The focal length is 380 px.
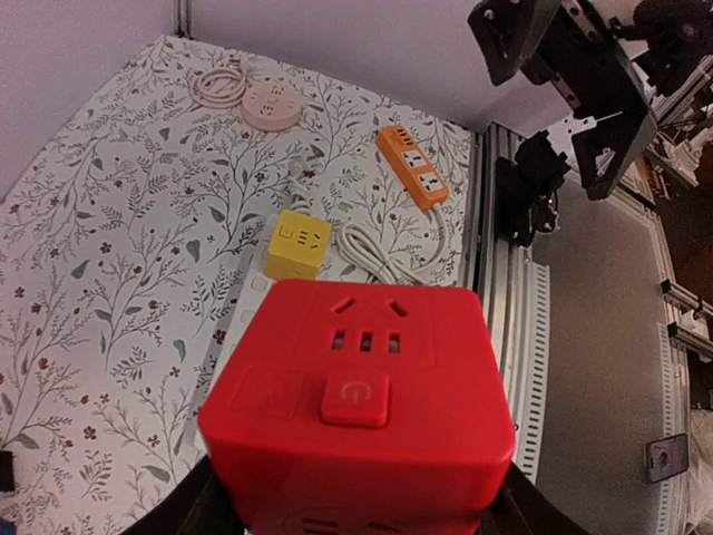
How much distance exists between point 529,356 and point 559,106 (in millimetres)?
522

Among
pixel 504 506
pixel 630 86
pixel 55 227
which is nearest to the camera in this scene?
pixel 504 506

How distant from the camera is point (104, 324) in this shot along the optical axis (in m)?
0.386

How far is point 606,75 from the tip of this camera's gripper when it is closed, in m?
0.257

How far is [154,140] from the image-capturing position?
0.524m

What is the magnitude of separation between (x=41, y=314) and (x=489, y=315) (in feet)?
2.007

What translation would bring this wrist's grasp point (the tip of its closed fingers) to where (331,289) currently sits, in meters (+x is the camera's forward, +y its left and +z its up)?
(0.011, 0.006, 0.045)

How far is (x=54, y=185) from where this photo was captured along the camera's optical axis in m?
0.444

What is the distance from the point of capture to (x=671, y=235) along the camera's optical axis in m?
2.087

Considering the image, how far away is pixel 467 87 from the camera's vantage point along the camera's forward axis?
27.81 inches

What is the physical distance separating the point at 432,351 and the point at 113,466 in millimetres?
420

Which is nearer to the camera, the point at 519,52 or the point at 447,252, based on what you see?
the point at 519,52

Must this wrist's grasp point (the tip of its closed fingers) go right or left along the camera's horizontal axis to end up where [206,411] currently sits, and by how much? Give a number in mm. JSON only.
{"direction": "left", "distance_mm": 28}

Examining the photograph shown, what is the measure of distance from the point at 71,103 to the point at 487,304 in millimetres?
761

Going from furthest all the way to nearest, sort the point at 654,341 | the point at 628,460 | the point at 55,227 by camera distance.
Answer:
the point at 654,341 > the point at 628,460 > the point at 55,227

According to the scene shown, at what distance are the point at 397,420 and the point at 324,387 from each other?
0.051 ft

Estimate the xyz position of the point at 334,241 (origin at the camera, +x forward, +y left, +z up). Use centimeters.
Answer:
(51.9, 2.5, 2.8)

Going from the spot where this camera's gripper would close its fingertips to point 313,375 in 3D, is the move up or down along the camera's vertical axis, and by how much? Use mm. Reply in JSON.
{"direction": "up", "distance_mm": 30}

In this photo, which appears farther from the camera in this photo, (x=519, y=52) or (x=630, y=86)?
(x=630, y=86)

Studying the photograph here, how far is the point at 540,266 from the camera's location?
1.953 feet

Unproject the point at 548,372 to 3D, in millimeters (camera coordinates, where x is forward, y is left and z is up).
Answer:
(503, -293, -166)

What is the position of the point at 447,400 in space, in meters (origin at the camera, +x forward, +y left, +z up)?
(0.067, -0.018, -0.026)

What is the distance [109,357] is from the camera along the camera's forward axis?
371mm

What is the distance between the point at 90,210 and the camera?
44.5 centimetres

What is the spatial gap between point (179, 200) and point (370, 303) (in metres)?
0.472

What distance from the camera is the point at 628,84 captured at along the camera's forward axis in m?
0.183

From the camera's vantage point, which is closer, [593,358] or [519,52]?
[519,52]
